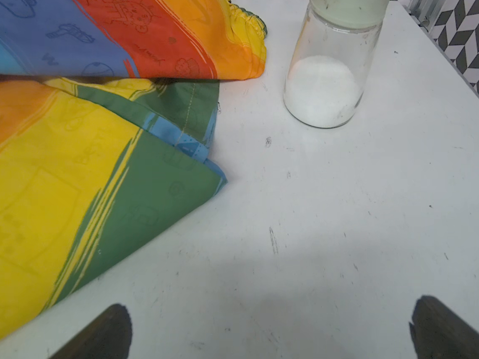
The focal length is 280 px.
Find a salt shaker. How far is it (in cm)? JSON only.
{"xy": [336, 49], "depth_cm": 18.9}
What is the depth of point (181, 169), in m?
0.179
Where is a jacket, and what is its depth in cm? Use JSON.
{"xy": [4, 115], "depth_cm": 16.9}
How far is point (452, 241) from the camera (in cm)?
18.5
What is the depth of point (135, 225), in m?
0.163
